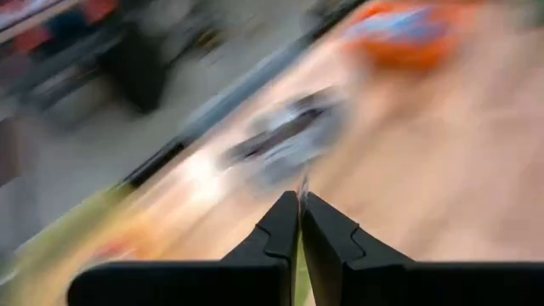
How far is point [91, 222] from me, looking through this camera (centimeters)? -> 33.6 centimeters.
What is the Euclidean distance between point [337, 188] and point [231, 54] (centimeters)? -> 267.0 centimeters.
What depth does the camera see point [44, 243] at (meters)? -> 0.315 meters.
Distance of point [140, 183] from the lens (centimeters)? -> 41.9 centimeters.
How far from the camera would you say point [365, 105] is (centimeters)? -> 39.7 centimeters.
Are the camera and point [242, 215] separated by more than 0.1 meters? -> Yes.
